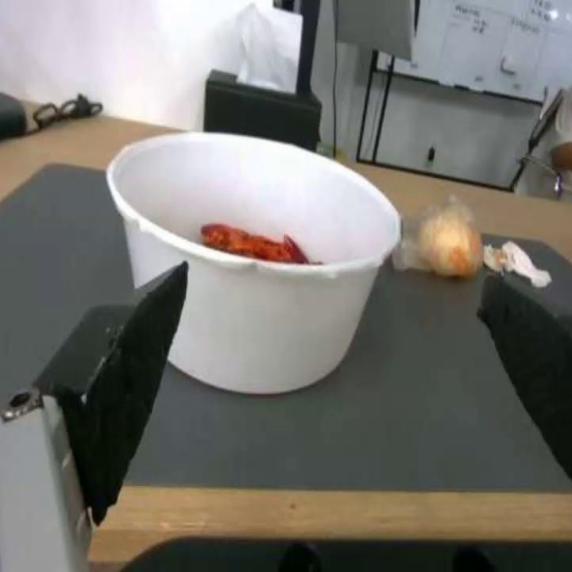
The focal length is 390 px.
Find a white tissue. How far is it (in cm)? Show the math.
Position in the image: (271, 30)
Edges: (242, 45), (300, 50)
Span in pixels = sqrt((300 - 242)^2 + (50 - 45)^2) = 58 px
True span: about 9.8 cm
Depth = focal length * true span / span in pixels = 390 * 9.8 / 58 = 65.9 cm
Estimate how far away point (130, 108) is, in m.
0.728
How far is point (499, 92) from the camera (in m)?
2.814
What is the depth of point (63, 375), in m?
0.079
